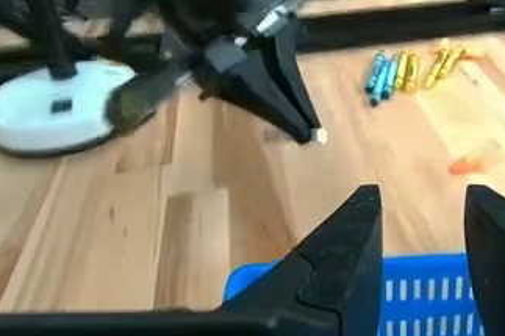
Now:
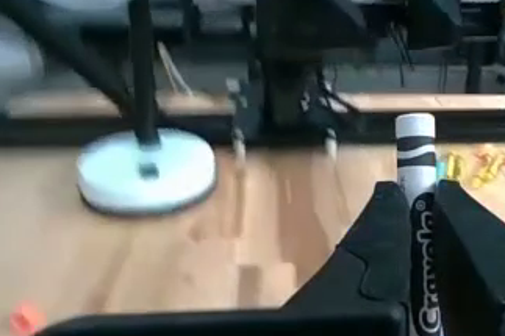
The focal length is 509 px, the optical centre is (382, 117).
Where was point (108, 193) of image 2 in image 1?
[19, 134]
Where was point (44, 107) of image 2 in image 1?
out of view
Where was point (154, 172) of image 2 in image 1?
[69, 107]
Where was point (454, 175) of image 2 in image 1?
[406, 76]
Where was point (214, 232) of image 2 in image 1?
[141, 162]
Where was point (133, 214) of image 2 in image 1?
[48, 154]
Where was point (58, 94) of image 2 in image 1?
out of view
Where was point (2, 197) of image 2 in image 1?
out of view
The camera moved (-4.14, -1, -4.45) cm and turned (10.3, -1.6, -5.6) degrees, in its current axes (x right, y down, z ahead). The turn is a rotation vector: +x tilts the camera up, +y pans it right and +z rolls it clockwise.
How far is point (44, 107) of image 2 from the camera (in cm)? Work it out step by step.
Match in image 1: out of view, so can't triangulate
Estimated depth ~ 63.6 cm
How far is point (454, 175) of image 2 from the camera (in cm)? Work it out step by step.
Match in image 1: (406, 76)
Lens distortion: small
With the camera's turn undone = (406, 76) rotated by (-10.3, 1.6, 5.6) degrees = (420, 171)
Shift in x = 420 - 454 = -34 px
Pixels from centre = 420 - 382 = 38 px
Depth = (focal length * move right - pixels from centre * move ahead) / shift = (509 * (-4.14) - 38 * (-4.45)) / (-34) = (-2107.26 - (-169.1)) / (-34) = -1938.16 / (-34) = 57.0 cm
